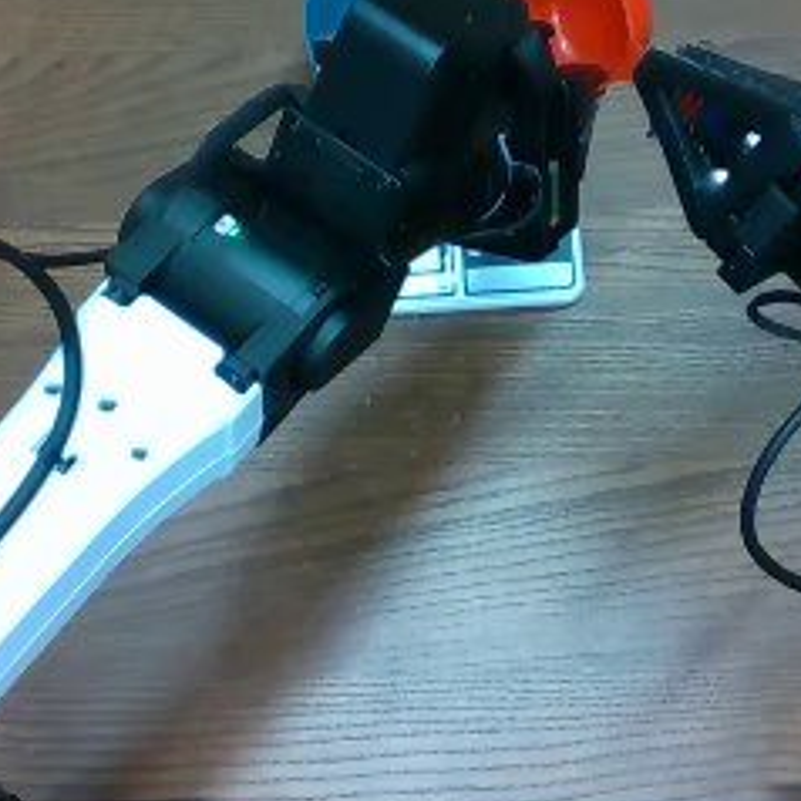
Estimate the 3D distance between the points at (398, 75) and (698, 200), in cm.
19.4
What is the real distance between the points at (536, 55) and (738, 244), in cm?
11.0
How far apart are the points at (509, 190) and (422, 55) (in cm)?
14.1
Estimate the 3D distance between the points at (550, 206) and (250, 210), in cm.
17.1
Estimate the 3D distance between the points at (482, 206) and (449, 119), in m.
0.086
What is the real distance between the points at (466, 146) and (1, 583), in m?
0.216
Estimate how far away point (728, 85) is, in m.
0.632
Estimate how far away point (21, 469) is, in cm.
44.9
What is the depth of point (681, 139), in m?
0.648
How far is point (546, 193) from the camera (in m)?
0.631
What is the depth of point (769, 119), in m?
0.614
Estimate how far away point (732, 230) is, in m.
0.630
